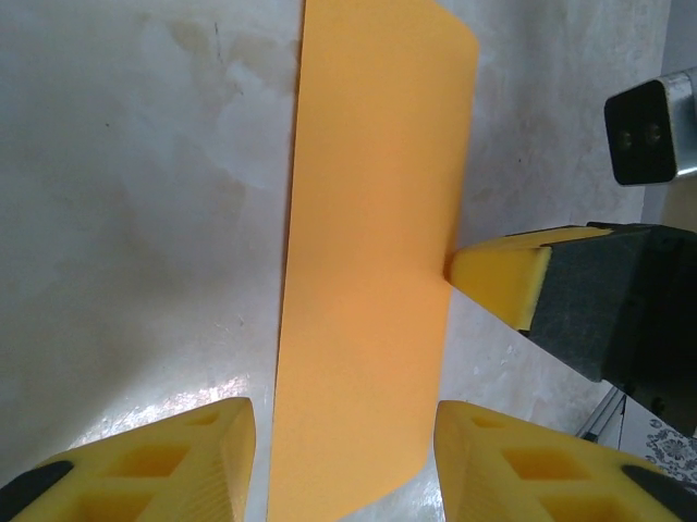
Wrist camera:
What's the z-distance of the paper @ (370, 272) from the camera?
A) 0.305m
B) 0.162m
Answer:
B)
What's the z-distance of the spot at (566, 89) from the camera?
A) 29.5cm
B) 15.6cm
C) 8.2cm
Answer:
A)
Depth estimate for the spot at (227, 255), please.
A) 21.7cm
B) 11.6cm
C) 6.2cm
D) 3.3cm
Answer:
B)
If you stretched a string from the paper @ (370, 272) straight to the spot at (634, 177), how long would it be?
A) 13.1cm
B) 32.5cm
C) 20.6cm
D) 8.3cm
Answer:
A)
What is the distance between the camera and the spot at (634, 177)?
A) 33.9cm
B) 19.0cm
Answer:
B)
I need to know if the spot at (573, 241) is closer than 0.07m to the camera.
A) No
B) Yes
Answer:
A)
